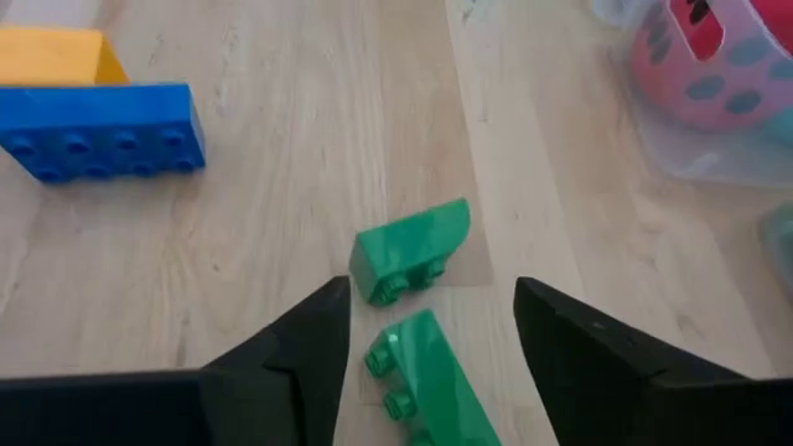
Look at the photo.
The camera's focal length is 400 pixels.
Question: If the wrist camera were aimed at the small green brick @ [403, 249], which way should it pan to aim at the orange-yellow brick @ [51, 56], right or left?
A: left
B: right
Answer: A

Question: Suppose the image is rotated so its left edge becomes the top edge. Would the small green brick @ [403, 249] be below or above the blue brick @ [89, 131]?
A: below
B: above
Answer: A

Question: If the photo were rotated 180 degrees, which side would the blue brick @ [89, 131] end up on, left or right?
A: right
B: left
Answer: A

